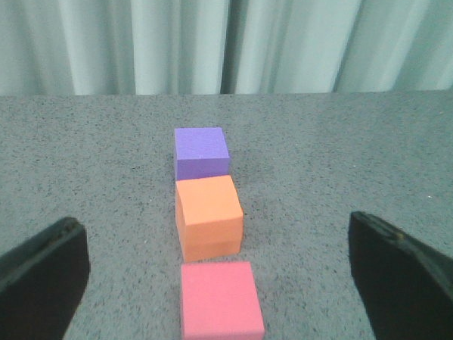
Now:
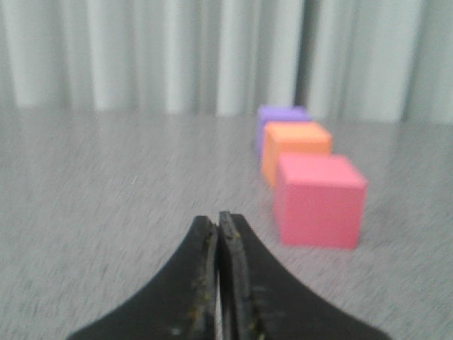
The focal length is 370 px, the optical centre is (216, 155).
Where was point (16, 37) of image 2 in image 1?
out of view
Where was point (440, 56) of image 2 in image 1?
[379, 25]
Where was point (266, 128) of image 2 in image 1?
[178, 192]
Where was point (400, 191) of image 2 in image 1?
[313, 246]
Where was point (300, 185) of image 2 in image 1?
out of view
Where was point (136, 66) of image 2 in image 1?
[27, 47]
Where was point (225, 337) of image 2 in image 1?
out of view
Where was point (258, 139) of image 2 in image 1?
[175, 173]
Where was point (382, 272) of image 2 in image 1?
out of view
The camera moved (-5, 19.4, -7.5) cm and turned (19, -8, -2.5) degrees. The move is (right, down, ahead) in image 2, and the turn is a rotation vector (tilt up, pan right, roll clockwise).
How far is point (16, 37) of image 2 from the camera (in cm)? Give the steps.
Same point in image 1: out of view, so can't triangulate
Depth by eye ≈ 64.4 cm
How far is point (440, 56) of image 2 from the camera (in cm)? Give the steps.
Same point in image 1: (379, 25)
Lens distortion: small
Corrected for the turn = (379, 25) rotated by (-19, 8, 2.5) degrees = (437, 157)
Shift in y = 157 - 56 = 101 px
Pixels from centre = 157 - 155 = 2 px
Depth = (focal length · move down - pixels from centre · move ahead) / shift = (370 · 19.4 - 2 · (-7.5)) / 101 = (7178 - (-15)) / 101 = 7193 / 101 = 71.2 cm
